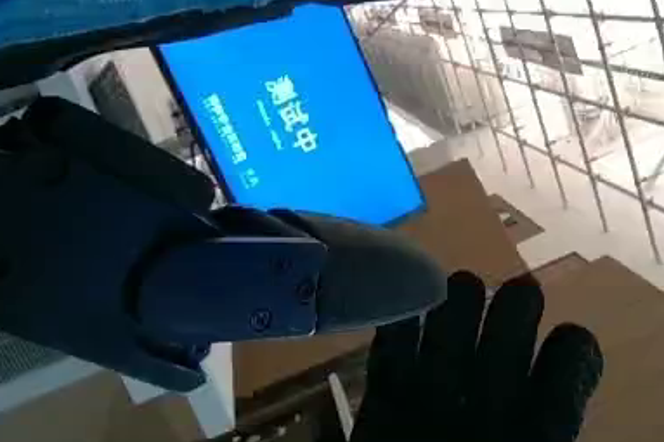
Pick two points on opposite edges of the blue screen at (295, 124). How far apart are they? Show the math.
Physical size: about 33.5 cm
Edge pixels: (208, 162), (377, 90)
Size in the image = sqrt((377 - 208)^2 + (162 - 90)^2) = 184 px
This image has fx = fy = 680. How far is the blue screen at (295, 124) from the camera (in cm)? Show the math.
Distance = focal length * physical size / size in the image = 680 * 33.5 / 184 = 123.8 cm
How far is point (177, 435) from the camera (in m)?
3.256
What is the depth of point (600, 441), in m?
2.404
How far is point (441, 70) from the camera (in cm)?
570.0
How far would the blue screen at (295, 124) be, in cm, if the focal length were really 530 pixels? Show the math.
Distance = focal length * physical size / size in the image = 530 * 33.5 / 184 = 96.5 cm
